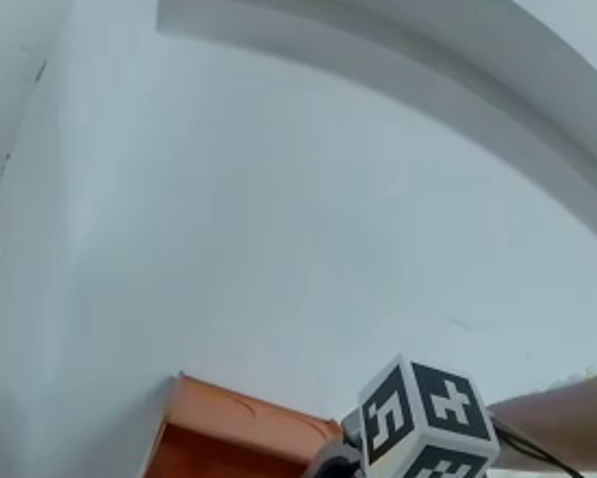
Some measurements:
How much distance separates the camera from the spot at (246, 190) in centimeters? ~48.2 cm
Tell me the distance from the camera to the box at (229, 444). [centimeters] ~30.2 cm
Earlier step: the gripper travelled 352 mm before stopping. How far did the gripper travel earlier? 352 mm
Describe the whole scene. A large, plain pale surface fills most of the view, with a curved grey-white band across the top right. At the bottom are an orange-brown object with a raised edge and a white cube with black-and-white marker patterns. Part of an arm and a dark cable are visible at the lower right.
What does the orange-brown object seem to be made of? Wood or wood-like material
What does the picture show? It shows a marker-covered cube and an orange-brown object in front of a plain pale surface, with part of an arm at the right.
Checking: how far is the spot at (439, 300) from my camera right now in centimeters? ~53.1 cm
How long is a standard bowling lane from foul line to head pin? It is 60 feet, or about 18.3 metres, long.
